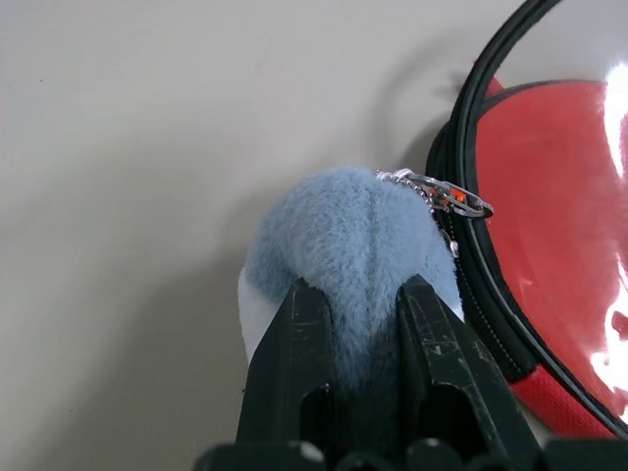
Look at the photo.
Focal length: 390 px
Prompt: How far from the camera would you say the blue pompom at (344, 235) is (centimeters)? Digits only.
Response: 8.4

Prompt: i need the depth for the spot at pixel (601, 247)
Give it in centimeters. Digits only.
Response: 14.9

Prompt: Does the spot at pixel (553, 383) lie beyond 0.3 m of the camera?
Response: No.

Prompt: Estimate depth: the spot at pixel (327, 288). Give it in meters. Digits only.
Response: 0.078

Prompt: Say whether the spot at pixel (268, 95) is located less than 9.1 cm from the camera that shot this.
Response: No.

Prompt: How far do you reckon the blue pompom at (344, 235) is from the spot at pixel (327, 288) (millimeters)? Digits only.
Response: 12

